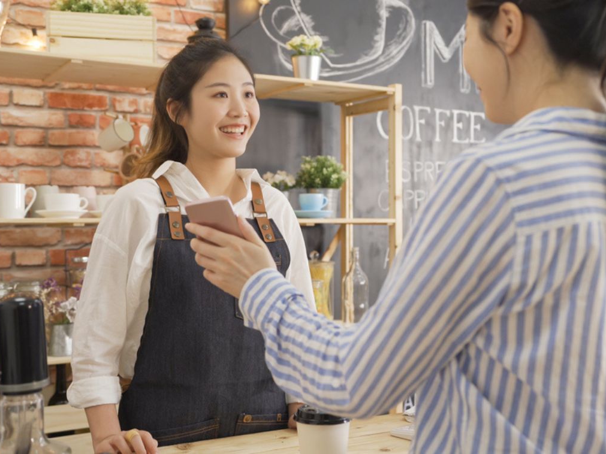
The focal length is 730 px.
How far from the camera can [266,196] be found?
205cm

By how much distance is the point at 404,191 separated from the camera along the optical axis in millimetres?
3741

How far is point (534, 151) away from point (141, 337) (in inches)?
49.3

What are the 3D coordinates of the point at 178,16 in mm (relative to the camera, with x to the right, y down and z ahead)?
(-545, -921, 3197)

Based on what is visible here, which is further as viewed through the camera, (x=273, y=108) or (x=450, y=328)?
(x=273, y=108)

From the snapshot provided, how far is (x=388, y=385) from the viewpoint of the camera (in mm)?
832

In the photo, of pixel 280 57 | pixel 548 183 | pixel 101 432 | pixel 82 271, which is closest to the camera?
pixel 548 183

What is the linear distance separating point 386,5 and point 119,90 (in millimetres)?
1439

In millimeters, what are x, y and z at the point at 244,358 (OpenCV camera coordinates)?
(-148, 336, 1867)

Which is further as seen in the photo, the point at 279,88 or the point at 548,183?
the point at 279,88

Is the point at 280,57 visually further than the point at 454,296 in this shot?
Yes

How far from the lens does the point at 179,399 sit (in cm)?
180

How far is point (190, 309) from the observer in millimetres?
1831

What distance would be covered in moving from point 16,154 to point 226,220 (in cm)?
209

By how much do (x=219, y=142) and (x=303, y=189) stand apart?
1179mm

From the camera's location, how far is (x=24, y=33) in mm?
2882

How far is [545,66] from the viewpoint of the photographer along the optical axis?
87 centimetres

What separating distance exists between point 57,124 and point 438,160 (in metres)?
1.92

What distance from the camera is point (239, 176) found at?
2075 millimetres

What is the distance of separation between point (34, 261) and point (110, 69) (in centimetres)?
82

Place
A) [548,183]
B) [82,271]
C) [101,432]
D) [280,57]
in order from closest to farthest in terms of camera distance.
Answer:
[548,183], [101,432], [82,271], [280,57]

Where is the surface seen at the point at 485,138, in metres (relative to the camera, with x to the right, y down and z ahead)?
(1.00, -0.49, 4.02)

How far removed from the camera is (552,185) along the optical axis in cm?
79
